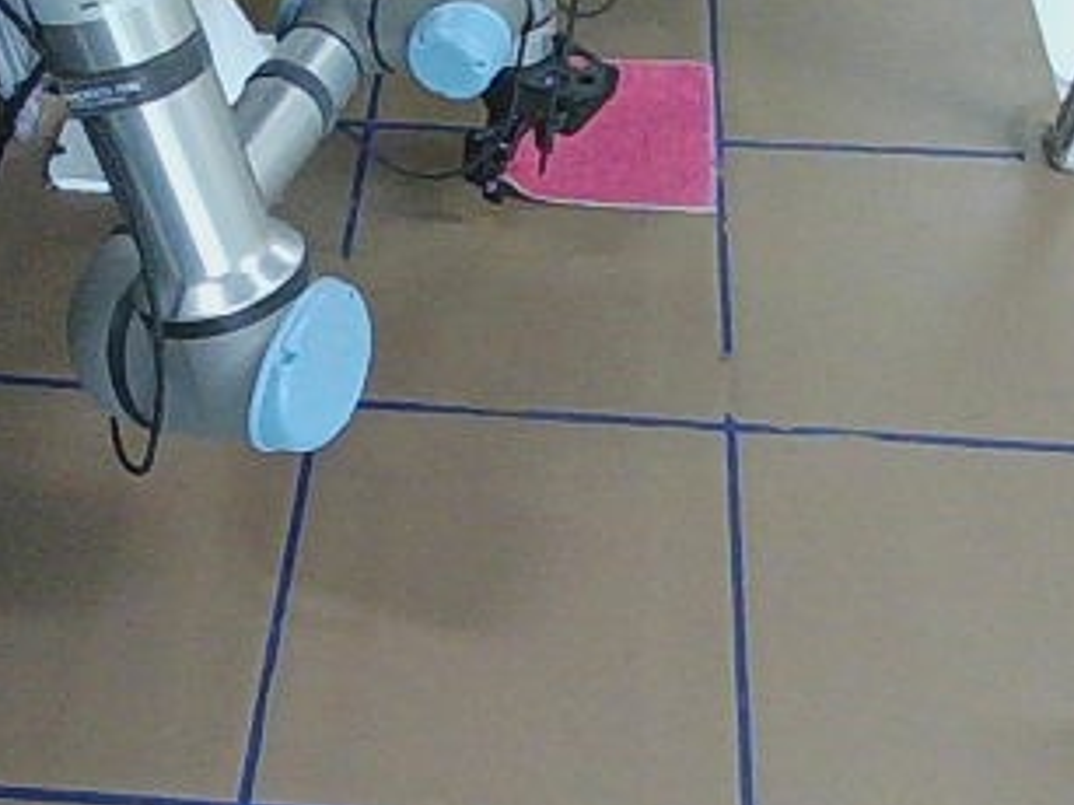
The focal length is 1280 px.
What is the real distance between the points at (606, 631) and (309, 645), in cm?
25.7
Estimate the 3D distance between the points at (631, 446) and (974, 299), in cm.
41.1
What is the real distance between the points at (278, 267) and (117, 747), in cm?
46.5
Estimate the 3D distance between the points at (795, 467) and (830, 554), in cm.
9.8
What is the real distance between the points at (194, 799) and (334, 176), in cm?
71.0
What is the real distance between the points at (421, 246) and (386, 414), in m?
0.225
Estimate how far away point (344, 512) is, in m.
1.182
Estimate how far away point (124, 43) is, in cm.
71.8
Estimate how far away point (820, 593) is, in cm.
113.0
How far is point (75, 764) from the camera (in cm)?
103.9
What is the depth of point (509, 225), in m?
1.389
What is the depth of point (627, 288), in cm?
133.5
